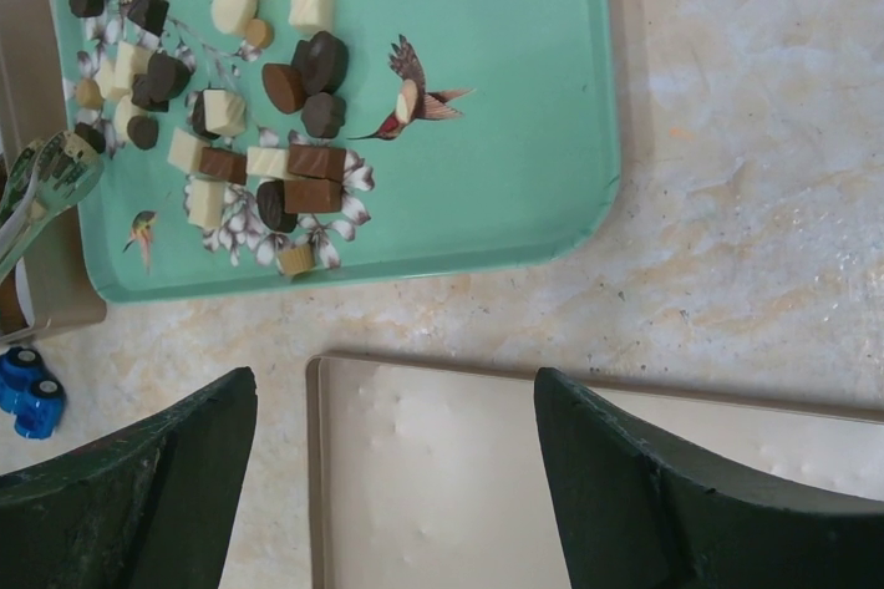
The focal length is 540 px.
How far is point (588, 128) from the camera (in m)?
0.27
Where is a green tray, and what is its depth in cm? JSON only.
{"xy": [481, 193], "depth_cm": 29.6}
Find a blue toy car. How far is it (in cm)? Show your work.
Position in the image: (26, 391)
Edge pixels: (0, 354), (52, 431)
Apparent size = sqrt((52 - 0)^2 + (431 - 354)^2) = 93 px
Real size: about 9.6 cm
Distance = focal length * real size / apparent size = 540 * 9.6 / 93 = 55.7 cm
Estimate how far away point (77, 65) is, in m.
0.47
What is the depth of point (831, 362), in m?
0.23
